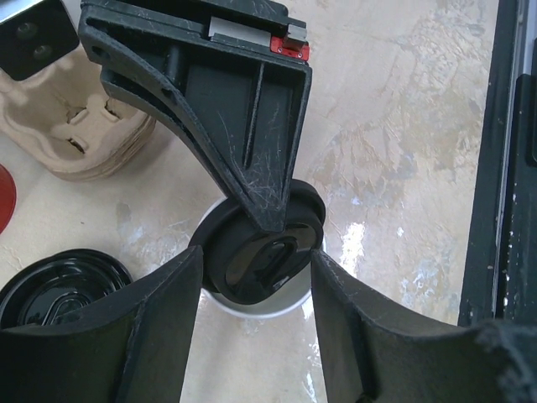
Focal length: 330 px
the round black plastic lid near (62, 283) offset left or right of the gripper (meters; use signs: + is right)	-0.151
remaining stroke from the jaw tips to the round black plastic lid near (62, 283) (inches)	1.5
